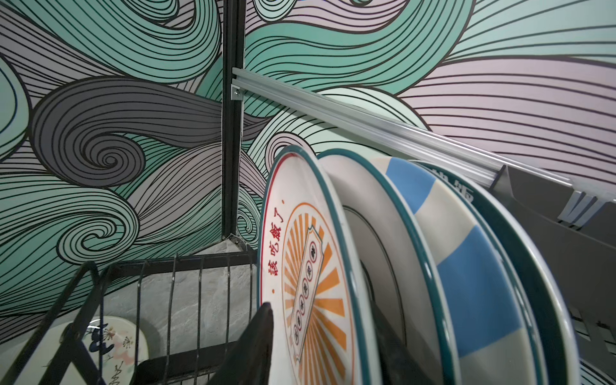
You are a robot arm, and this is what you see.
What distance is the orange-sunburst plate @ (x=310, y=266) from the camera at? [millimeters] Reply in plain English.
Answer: The z-distance from the camera to the orange-sunburst plate @ (x=310, y=266) is 115 millimeters.
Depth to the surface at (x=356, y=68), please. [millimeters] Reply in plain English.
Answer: The surface at (x=356, y=68) lies at roughly 318 millimeters from the camera.
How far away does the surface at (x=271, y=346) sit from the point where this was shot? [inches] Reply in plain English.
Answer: Relative to the camera, the surface at (x=271, y=346) sits at a depth of 3.4 inches.
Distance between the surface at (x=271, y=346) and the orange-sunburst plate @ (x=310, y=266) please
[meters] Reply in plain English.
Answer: In the real scene, the surface at (x=271, y=346) and the orange-sunburst plate @ (x=310, y=266) are separated by 0.038 meters, point to point.
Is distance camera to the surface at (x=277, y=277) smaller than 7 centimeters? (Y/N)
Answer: N
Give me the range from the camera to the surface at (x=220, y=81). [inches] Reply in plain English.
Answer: The surface at (x=220, y=81) lies at roughly 18.1 inches from the camera.
